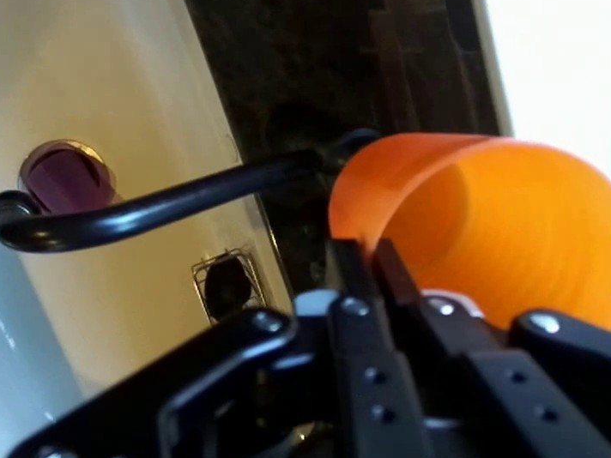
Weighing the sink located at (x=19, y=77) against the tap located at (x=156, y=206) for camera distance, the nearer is the tap.
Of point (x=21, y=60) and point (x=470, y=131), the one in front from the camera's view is point (x=470, y=131).
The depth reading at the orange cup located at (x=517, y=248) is 222 mm.
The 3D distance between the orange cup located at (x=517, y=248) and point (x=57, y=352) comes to 758 mm.
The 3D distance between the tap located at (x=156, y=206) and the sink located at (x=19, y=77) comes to 485 mm.
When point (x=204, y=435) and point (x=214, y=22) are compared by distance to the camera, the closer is point (x=204, y=435).
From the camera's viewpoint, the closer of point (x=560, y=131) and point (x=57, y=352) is point (x=560, y=131).
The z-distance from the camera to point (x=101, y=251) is 821 mm.
